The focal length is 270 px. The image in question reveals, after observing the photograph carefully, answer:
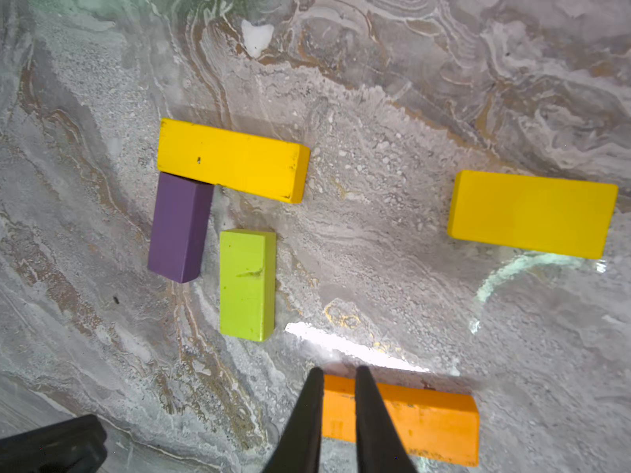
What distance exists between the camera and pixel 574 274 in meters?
0.118

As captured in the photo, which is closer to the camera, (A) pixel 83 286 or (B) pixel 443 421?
(B) pixel 443 421

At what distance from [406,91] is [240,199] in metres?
0.112

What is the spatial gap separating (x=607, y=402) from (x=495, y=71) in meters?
0.160

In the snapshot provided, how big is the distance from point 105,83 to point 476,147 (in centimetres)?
24.2

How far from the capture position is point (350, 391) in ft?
0.495

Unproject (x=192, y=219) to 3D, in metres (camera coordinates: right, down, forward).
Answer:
(-0.073, -0.010, 0.166)

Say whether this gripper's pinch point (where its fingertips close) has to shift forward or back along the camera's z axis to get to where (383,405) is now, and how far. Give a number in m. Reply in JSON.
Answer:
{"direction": "back", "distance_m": 0.022}

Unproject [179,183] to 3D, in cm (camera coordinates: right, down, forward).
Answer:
(-8.0, -3.0, 16.5)

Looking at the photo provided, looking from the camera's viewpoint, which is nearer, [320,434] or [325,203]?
[320,434]

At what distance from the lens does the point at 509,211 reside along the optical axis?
0.366 ft

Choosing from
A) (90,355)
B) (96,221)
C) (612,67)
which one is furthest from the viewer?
(90,355)

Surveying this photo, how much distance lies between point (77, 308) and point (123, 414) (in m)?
0.088

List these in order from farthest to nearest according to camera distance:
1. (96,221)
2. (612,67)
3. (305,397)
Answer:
(96,221), (612,67), (305,397)

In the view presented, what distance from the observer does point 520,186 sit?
109mm

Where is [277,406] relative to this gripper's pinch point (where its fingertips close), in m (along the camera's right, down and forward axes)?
(-0.033, 0.056, 0.085)

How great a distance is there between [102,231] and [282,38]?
18.4cm

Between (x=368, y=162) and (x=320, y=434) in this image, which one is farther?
(x=368, y=162)

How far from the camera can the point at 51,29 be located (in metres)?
0.203

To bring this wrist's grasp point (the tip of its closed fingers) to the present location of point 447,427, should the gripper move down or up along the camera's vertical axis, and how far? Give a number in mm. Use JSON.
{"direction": "down", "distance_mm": 43}

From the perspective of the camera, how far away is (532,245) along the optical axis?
0.361ft

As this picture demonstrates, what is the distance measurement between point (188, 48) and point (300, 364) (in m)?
0.197

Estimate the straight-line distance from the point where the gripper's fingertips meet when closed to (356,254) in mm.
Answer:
70

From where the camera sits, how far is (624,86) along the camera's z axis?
104 mm

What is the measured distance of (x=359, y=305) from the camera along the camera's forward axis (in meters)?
0.154

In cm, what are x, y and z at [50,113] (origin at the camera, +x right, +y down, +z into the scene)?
(-19.7, -8.6, 21.4)

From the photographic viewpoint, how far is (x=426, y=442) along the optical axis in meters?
0.137
